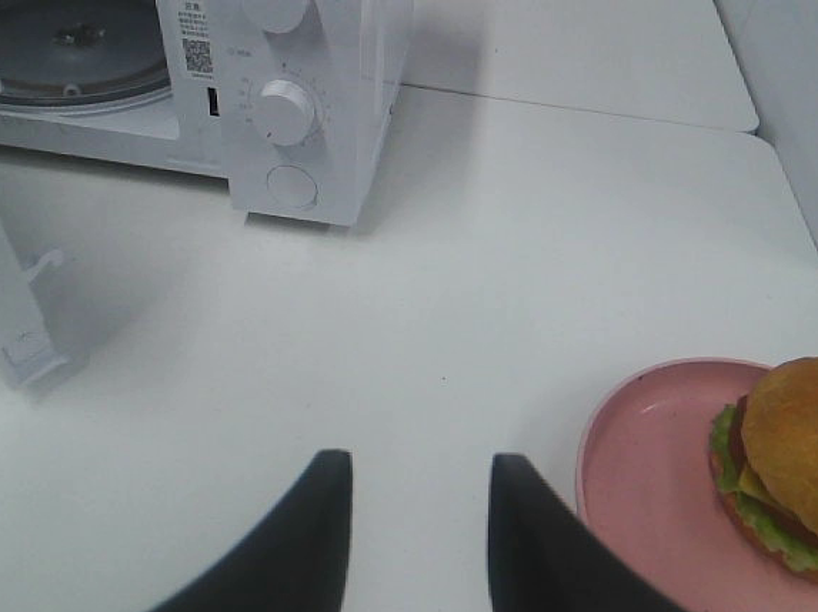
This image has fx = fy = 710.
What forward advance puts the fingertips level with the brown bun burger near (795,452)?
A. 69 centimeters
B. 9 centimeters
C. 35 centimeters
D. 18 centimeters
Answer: D.
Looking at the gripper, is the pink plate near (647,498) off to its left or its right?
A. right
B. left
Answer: A.
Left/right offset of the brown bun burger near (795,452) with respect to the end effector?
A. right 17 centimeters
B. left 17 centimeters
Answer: A.
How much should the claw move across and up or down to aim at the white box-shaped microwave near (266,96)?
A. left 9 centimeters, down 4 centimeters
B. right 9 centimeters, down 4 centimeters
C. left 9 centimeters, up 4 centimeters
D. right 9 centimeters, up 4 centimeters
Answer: C.
